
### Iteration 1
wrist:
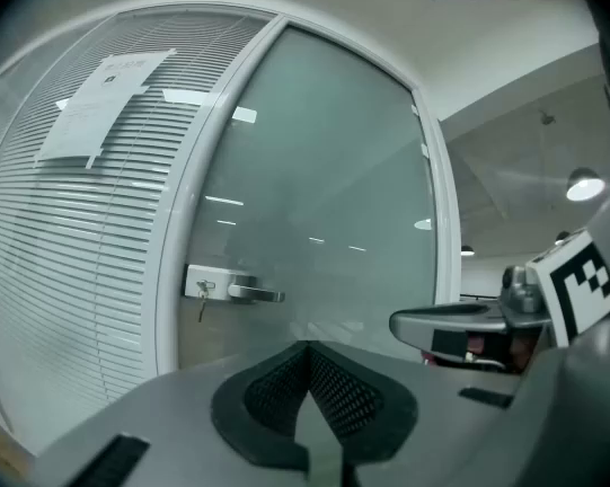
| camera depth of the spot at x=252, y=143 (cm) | 41.4 |

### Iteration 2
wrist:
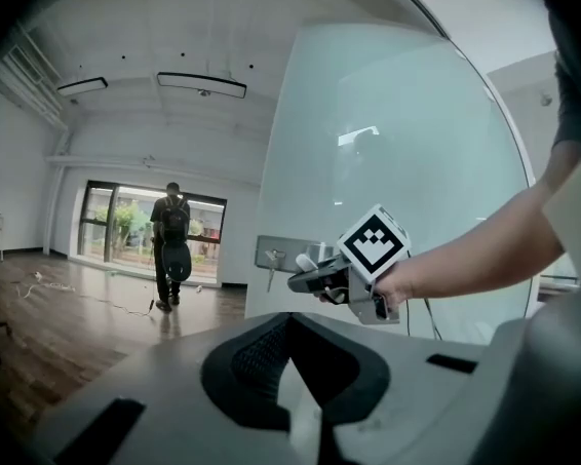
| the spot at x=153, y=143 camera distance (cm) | 221.6 |
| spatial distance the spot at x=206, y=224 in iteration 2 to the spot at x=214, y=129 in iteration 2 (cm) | 199.1 |
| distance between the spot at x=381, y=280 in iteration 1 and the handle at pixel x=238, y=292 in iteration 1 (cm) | 44.2 |
